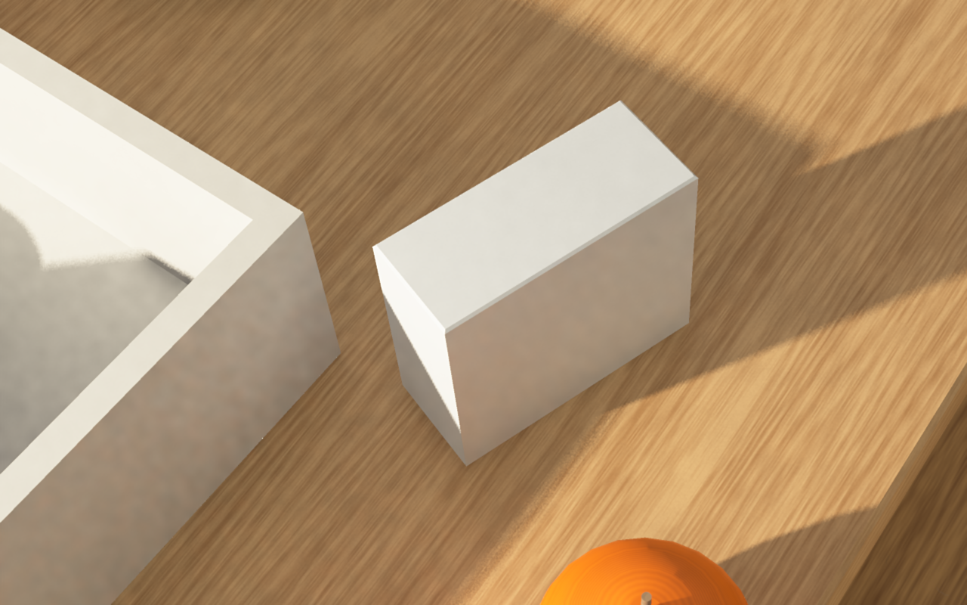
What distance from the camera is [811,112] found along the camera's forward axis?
1.848 feet

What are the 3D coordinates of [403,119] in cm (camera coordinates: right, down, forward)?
(-2.8, -6.4, 57.4)

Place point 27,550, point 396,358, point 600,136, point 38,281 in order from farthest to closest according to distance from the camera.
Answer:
point 38,281 → point 396,358 → point 600,136 → point 27,550

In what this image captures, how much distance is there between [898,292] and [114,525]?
0.251 meters

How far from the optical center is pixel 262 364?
484 mm

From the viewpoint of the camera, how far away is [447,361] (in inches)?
17.62

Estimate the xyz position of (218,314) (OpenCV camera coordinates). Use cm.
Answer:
(-7.2, 0.3, 45.0)

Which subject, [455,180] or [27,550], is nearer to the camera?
[27,550]

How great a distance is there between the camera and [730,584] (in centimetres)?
42.3

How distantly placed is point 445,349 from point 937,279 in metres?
0.175

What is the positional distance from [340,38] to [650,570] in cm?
26.1

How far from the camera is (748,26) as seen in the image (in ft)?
1.924

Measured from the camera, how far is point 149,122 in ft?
1.580

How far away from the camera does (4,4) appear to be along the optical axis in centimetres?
61.8

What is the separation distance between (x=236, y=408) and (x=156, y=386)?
4.6 cm

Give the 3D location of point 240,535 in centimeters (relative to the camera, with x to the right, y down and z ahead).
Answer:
(-7.2, 6.9, 49.0)

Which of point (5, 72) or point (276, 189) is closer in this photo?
point (5, 72)

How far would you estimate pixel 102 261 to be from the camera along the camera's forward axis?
0.545 m

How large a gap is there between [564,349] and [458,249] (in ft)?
0.175

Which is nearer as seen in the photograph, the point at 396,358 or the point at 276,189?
the point at 396,358

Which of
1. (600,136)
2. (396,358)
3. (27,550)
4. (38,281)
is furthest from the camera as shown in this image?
(38,281)

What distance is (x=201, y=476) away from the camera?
0.487 m

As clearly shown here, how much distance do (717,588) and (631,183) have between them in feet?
0.374
